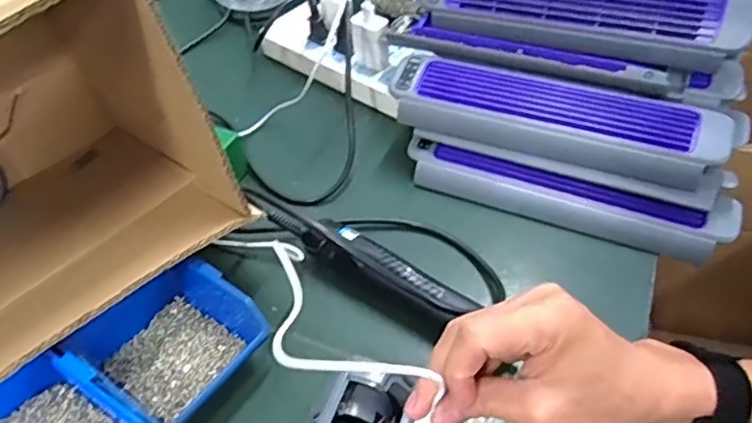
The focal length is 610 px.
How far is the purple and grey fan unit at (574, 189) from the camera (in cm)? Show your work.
Endpoints: (413, 170), (739, 232)
Real size: about 30.8 cm
Size in the image = sqrt((739 - 413)^2 + (232 - 170)^2) = 332 px
Distance = focal length * real size / size in the image = 610 * 30.8 / 332 = 56.6 cm
